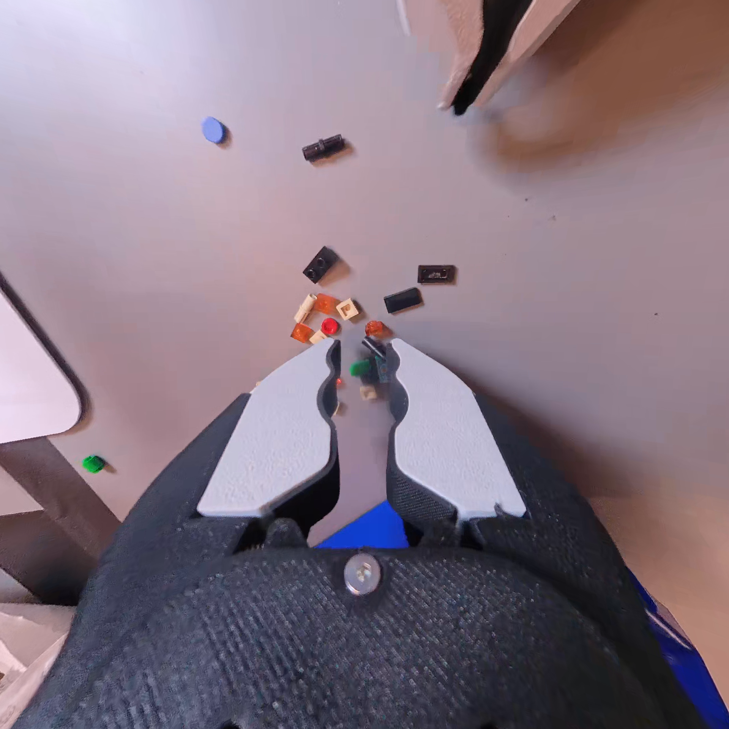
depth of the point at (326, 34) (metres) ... 0.107
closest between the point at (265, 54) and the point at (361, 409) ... point at (265, 54)
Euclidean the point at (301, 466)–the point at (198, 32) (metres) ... 0.151
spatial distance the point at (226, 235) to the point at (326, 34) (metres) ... 0.081
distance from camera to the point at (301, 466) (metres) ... 0.072
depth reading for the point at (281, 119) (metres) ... 0.118
